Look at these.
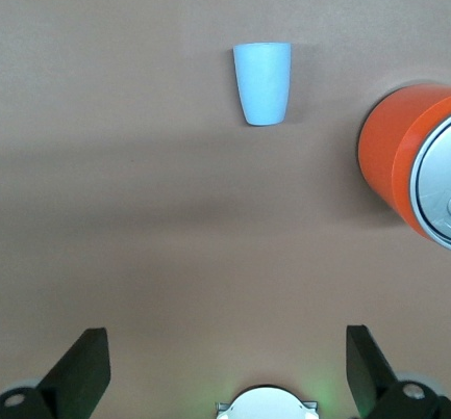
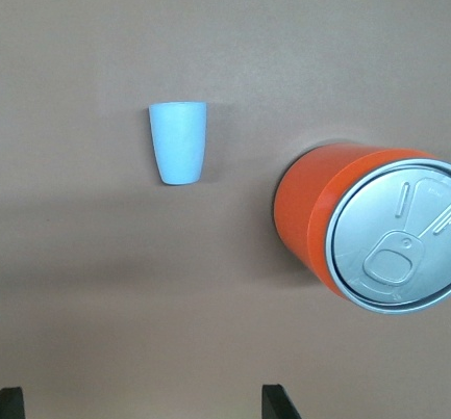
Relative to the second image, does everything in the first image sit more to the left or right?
Right.

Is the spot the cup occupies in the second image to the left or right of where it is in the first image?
Left.

